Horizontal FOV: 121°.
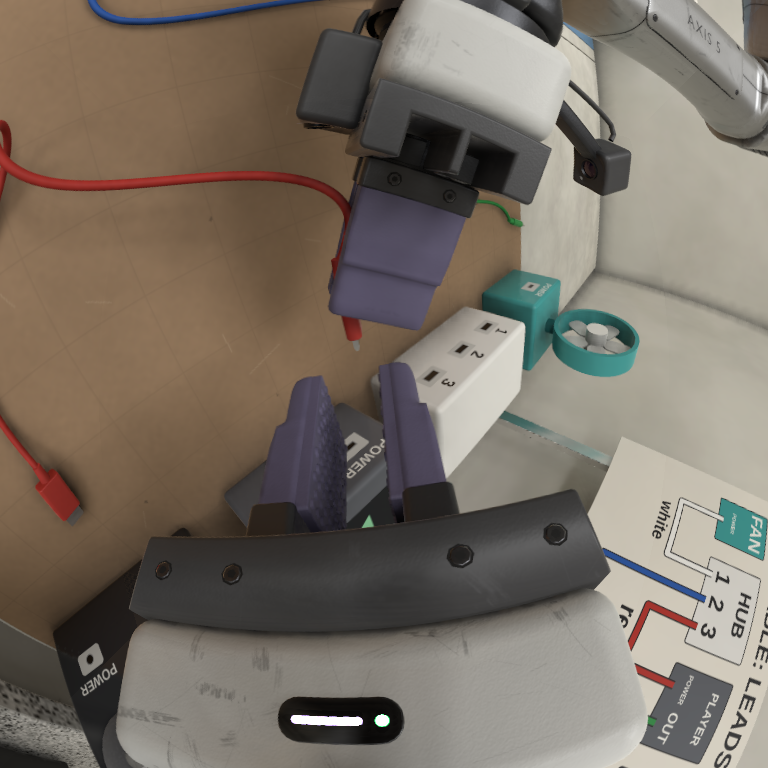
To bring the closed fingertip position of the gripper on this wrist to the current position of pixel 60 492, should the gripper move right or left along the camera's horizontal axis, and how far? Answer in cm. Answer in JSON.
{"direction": "left", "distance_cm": 16.3}

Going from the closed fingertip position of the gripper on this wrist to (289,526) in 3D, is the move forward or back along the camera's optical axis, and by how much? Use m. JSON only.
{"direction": "back", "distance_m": 0.057}

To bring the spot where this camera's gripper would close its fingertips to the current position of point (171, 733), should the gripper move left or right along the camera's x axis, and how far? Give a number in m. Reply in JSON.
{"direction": "left", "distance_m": 0.027}

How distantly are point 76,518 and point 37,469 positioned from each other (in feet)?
0.137

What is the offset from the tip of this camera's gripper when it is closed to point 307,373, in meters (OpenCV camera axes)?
(-0.046, -0.017, 0.124)

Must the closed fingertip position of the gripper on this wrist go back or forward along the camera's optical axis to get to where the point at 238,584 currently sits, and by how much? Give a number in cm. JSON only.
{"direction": "back", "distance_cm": 7.3}

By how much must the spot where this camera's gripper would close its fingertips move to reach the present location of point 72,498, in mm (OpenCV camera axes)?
(-162, 53, 10)

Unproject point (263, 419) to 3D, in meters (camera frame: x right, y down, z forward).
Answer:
(-0.083, 0.024, 0.239)

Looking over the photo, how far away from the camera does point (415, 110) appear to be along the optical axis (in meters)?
0.073

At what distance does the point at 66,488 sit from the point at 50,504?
0.045ft

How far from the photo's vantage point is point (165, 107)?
0.392ft

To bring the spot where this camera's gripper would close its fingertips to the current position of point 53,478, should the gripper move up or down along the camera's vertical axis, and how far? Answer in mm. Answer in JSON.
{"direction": "down", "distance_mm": 39}

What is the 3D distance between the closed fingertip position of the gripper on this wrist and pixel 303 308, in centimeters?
12.7

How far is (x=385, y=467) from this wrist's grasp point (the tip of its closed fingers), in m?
0.111

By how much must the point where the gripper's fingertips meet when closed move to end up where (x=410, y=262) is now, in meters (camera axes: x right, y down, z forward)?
(0.018, -0.054, -0.004)

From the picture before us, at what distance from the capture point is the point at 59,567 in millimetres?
143

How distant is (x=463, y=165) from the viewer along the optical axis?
102mm

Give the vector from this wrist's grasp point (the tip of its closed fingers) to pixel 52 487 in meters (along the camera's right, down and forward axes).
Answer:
(-0.164, 0.044, -0.004)

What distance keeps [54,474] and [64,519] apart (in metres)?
0.027

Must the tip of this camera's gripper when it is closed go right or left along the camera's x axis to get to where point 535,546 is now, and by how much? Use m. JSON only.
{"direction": "right", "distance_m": 0.035}
